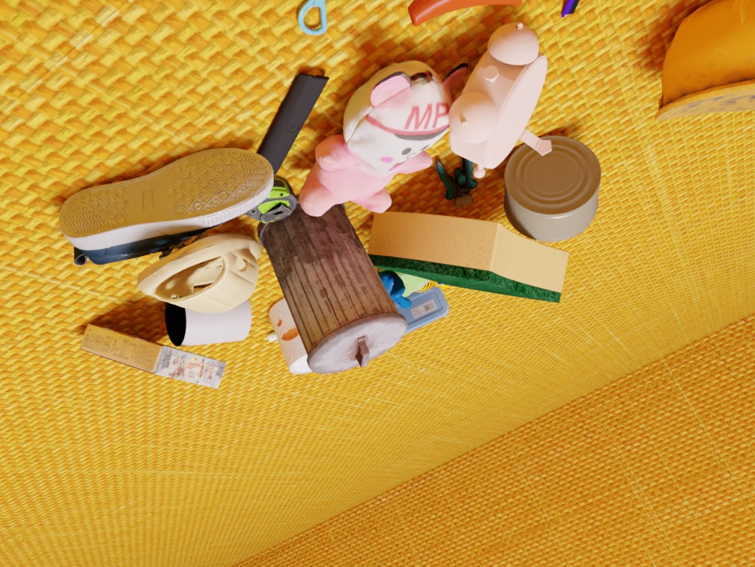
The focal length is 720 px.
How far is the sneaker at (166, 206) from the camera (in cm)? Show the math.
Edges: (64, 236), (272, 167)
Actual size across the view ≈ 23.6 cm
Apparent size = √((272 - 64)² + (236 - 167)²) = 219 px
Distance from the camera = focal length · actual size / apparent size = 720 · 23.6 / 219 = 77.6 cm
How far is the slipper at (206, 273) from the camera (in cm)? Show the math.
Edges: (139, 275), (258, 275)
Actual size across the view ≈ 13.8 cm
Apparent size = 258 - 139 = 119 px
Distance from the camera = focal length · actual size / apparent size = 720 · 13.8 / 119 = 83.5 cm
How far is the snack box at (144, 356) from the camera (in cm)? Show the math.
Edges: (82, 337), (221, 377)
Actual size across the view ≈ 20.3 cm
Apparent size = √((221 - 82)² + (377 - 337)²) = 145 px
Distance from the camera = focal length · actual size / apparent size = 720 · 20.3 / 145 = 100.8 cm
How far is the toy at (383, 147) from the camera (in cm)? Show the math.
Edges: (422, 61), (314, 216)
Actual size across the view ≈ 20.6 cm
Apparent size = √((422 - 314)² + (216 - 61)²) = 189 px
Distance from the camera = focal length · actual size / apparent size = 720 · 20.6 / 189 = 78.5 cm
